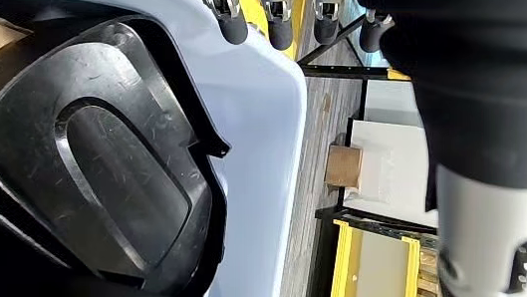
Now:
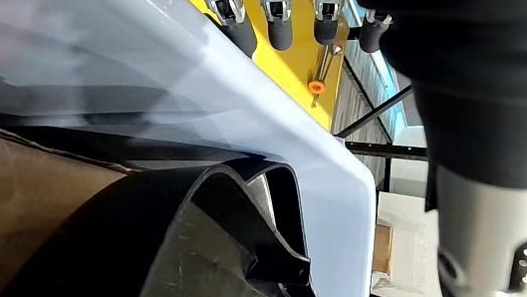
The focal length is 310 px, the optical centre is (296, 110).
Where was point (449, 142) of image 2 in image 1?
on the gripper
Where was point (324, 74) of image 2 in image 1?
out of view
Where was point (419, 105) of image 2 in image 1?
on the gripper
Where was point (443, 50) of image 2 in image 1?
on the gripper
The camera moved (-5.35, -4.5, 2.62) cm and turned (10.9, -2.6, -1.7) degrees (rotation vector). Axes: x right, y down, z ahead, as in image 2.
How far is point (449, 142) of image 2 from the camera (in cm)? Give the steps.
Match in image 1: it moves with the camera, so can't triangulate
Estimated depth ≈ 6.8 cm
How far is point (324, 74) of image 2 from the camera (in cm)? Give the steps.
Match in image 1: out of view, so can't triangulate
Estimated depth ≈ 74.6 cm
